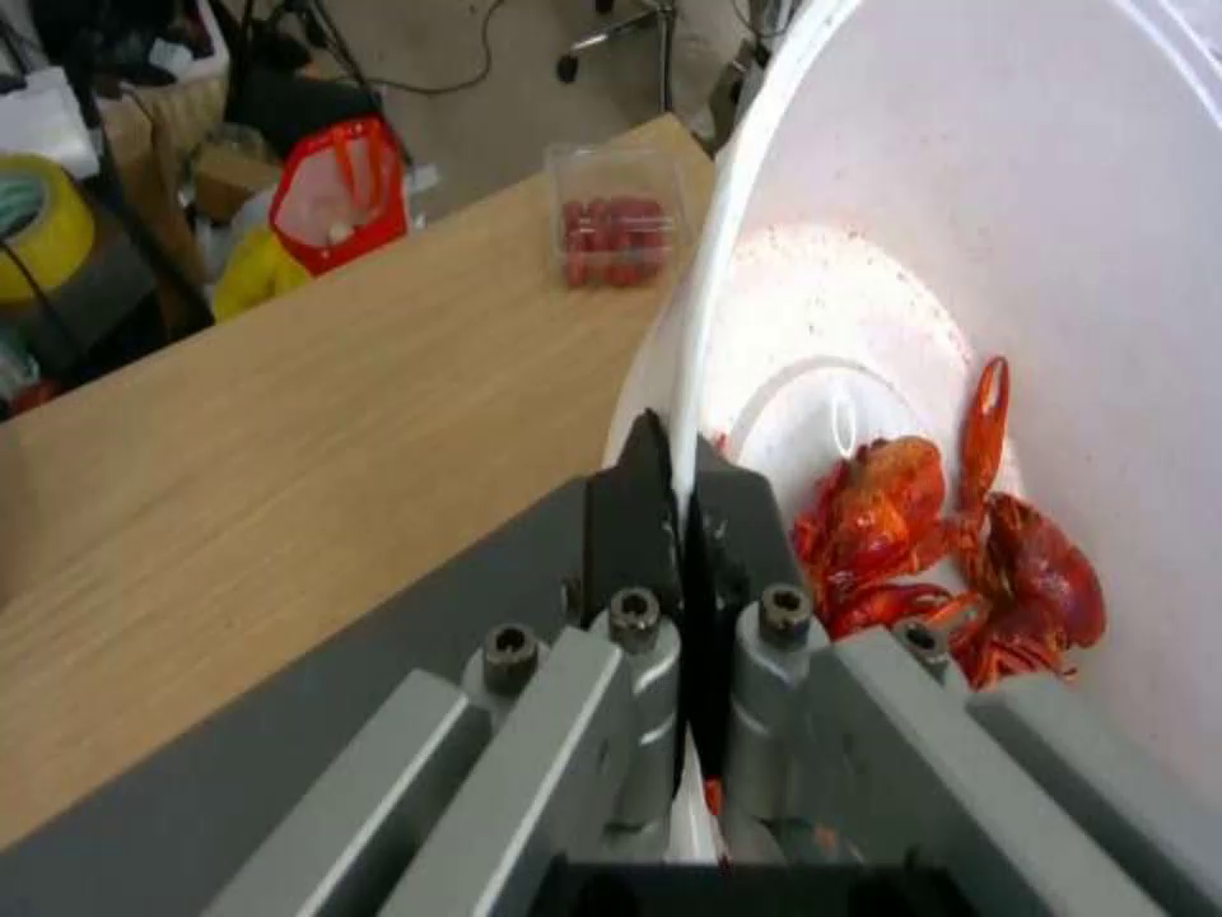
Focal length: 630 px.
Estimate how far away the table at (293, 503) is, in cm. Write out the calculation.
Actual size ≈ 25.0 cm
Edges: (188, 340), (362, 610)
Apparent size = √((362 − 188)² + (610 − 340)²) = 321 px
Depth = focal length × actual size / apparent size = 630 × 25.0 / 321 = 49.1 cm
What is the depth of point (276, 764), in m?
0.396
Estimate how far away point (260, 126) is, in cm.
162.6
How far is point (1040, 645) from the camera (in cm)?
20.9
